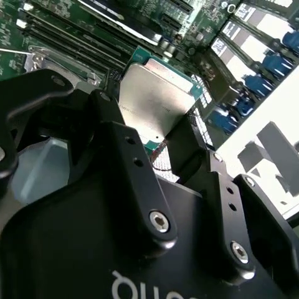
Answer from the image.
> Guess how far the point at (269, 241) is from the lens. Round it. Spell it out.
eleven centimetres
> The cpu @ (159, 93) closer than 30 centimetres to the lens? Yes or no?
yes
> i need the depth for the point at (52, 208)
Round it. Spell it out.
six centimetres
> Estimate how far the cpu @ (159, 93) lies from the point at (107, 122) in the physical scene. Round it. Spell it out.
six centimetres
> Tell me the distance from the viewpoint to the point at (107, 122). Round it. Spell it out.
nine centimetres
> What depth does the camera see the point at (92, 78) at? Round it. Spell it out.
thirty-two centimetres
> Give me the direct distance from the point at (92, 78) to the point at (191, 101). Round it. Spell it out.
twenty-one centimetres
